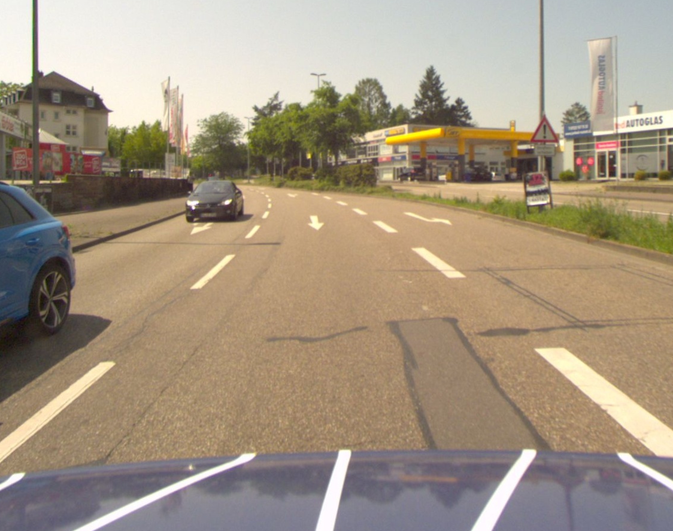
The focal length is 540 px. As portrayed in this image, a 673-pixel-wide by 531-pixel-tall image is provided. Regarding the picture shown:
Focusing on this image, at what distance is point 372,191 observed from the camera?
3294cm

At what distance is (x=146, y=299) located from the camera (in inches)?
303

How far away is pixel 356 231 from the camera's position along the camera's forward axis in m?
15.2

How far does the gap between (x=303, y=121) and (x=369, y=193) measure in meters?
10.3

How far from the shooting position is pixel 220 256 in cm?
1133

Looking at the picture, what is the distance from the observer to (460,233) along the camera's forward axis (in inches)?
544

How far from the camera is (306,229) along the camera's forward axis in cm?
1596

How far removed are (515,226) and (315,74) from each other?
37086 millimetres

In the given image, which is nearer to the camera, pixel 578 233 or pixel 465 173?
pixel 578 233

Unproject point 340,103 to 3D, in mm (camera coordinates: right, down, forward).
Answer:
(354, -12101, 39322)

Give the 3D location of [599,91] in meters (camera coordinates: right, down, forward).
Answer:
(13.92, -9.17, 27.39)

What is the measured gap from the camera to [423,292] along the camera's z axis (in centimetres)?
756

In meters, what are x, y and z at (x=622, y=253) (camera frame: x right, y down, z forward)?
(5.01, -0.25, 9.53)

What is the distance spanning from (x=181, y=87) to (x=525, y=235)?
32.8 m

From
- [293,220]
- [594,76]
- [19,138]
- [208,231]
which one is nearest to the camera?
[208,231]

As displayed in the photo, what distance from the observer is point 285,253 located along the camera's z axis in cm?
1149

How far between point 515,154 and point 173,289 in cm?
5531

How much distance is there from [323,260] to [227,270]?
189 centimetres

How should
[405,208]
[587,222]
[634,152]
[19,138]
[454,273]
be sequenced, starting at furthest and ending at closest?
[19,138], [634,152], [405,208], [587,222], [454,273]

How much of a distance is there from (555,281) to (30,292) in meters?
6.65

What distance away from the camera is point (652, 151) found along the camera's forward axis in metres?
36.3

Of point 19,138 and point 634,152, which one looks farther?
point 19,138

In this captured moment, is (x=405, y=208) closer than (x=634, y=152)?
Yes
